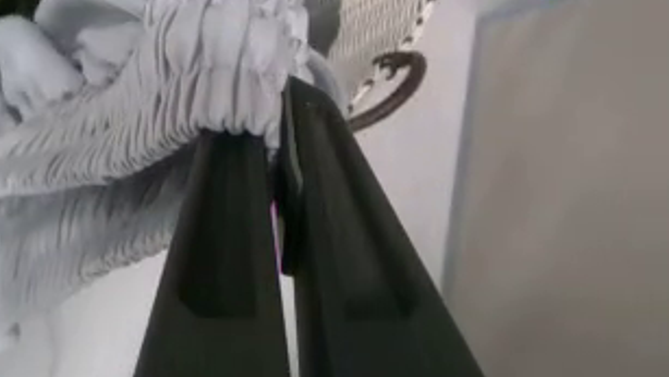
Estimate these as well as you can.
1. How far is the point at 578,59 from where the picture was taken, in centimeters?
I'd say 127.4 centimeters.
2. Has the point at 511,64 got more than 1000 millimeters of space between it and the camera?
yes
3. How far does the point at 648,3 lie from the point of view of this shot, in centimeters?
Depth: 122.3 centimeters.
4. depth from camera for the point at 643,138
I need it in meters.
Depth: 1.136 meters.
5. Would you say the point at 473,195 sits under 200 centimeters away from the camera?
yes
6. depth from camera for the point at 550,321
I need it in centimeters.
I'd say 112.3 centimeters.
